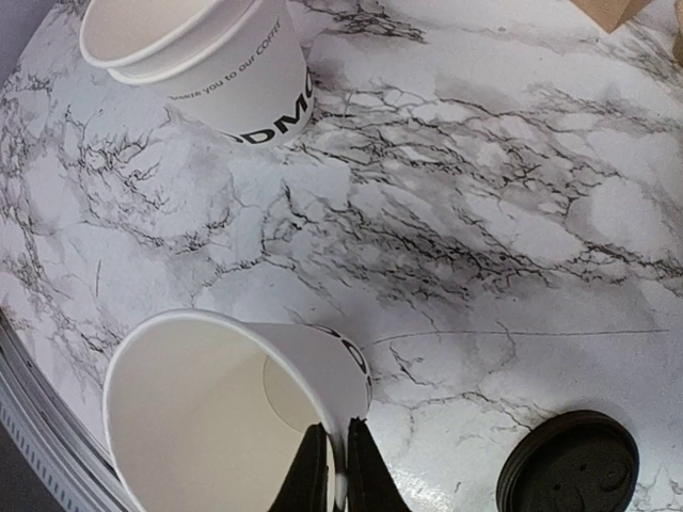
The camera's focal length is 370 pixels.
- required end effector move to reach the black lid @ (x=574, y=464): right 12.9cm, down 7.8cm, forward 1.9cm
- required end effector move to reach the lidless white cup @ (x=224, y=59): left 4.2cm, up 10.0cm, forward 8.3cm
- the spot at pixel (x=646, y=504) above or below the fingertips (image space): below
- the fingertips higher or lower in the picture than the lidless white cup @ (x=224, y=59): lower
